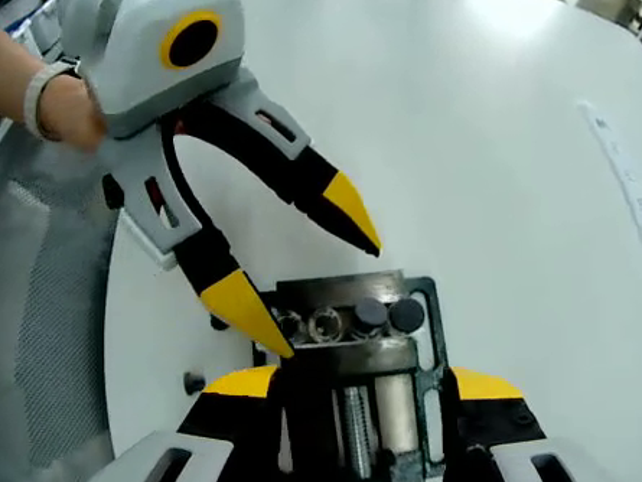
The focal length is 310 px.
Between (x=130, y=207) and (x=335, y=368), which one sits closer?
(x=130, y=207)

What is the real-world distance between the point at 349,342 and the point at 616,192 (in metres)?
0.348

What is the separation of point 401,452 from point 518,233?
0.201 meters

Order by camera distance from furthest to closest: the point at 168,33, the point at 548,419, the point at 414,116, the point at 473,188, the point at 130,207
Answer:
the point at 414,116 → the point at 473,188 → the point at 548,419 → the point at 130,207 → the point at 168,33

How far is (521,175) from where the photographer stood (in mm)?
248

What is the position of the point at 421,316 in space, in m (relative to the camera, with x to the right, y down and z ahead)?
(0.053, 0.041, 0.154)

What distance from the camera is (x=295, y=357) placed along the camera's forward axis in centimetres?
17.2

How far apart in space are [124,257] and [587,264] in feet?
1.458

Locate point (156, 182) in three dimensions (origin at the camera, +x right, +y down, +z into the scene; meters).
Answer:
(-0.073, -0.025, 0.120)

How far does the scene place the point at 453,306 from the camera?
214 millimetres

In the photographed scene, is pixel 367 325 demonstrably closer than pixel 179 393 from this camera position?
Yes

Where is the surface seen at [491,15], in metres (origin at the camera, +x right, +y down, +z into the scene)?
(0.288, -0.398, 0.369)

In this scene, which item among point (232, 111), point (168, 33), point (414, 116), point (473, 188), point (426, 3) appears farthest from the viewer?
point (426, 3)

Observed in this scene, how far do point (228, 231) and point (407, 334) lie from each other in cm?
16.7

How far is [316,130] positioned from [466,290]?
0.658ft

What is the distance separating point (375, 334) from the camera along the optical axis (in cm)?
16.9

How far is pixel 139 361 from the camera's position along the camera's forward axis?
220mm

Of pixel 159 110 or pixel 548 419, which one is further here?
pixel 548 419

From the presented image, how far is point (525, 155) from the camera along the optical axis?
0.257m

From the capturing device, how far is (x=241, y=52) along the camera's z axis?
122 mm

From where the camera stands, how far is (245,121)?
0.148 m

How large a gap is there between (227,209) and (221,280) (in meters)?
0.148

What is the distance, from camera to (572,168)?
0.246 metres
